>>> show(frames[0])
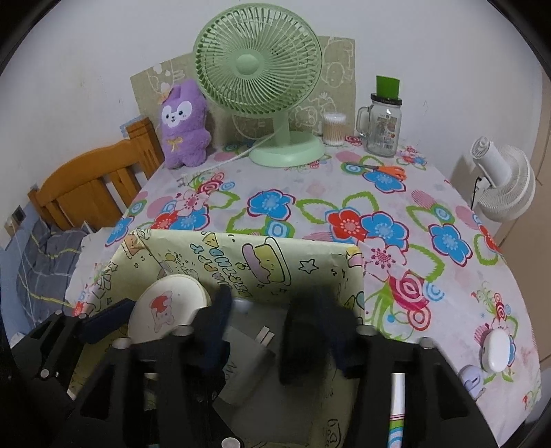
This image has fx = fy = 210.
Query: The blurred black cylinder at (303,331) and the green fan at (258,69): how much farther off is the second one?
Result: 90mm.
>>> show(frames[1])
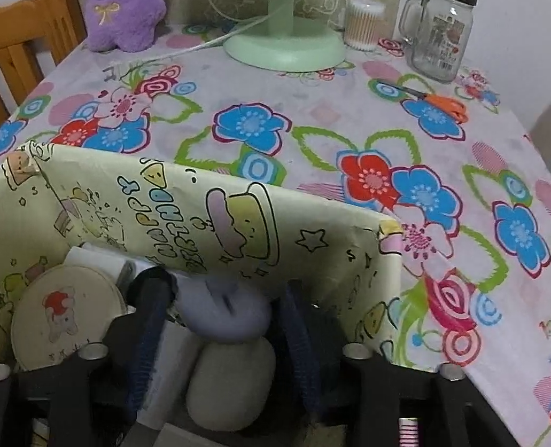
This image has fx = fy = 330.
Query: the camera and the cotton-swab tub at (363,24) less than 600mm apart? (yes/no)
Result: Yes.
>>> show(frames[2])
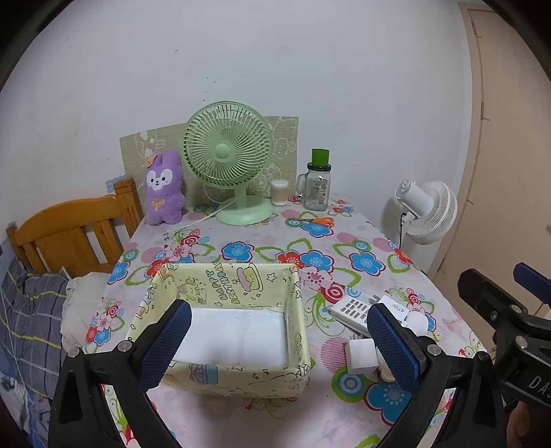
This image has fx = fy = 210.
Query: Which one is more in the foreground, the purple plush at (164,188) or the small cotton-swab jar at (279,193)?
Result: The purple plush.
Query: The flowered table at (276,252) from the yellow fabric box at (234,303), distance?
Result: 183mm.
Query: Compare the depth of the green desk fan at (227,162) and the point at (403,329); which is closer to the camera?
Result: The point at (403,329).
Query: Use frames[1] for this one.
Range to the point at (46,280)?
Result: 154mm.
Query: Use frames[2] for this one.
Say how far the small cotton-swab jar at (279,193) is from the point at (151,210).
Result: 402mm.
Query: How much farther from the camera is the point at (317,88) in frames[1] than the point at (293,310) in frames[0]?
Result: 183mm.
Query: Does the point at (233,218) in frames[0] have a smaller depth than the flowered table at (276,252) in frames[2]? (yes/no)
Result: Yes.
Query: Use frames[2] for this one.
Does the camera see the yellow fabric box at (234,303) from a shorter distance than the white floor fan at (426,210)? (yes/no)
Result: Yes.
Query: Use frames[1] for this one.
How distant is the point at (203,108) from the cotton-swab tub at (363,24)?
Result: 283mm.
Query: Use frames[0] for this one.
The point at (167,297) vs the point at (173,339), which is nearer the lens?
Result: The point at (173,339).
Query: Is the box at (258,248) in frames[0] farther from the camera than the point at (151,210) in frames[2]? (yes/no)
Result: No.
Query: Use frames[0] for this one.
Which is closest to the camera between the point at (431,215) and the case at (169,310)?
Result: The case at (169,310).
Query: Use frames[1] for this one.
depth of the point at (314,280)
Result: 158mm.
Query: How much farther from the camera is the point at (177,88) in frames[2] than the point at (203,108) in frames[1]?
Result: 141mm.
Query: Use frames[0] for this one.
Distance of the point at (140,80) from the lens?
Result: 370mm.
